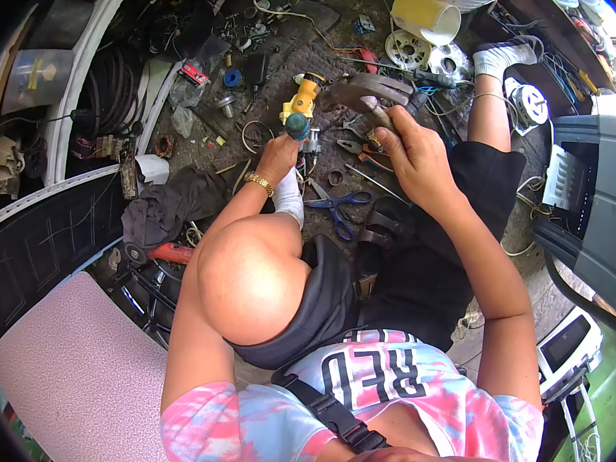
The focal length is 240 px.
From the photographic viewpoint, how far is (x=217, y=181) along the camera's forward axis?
662mm

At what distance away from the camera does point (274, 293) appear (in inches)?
7.93

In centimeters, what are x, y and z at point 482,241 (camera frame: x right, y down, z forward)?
(20.4, 1.2, 22.4)

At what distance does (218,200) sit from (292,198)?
0.271m

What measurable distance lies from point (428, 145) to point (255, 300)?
0.727 feet

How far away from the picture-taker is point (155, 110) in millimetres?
571

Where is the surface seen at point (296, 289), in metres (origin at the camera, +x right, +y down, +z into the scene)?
(-0.012, 0.056, 0.226)

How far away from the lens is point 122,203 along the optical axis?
2.217 ft

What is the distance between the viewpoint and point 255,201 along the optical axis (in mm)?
418

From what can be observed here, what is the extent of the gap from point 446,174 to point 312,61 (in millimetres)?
494

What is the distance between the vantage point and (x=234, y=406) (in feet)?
0.532

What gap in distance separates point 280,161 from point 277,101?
246mm

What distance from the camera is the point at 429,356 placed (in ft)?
0.734

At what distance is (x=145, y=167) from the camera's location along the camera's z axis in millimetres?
553

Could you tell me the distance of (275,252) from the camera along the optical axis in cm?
23.4

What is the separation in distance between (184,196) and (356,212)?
1.664 ft

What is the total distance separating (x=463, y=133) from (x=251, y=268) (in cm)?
62.3

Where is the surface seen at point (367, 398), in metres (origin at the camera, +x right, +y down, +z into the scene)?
(0.058, 0.170, 0.192)
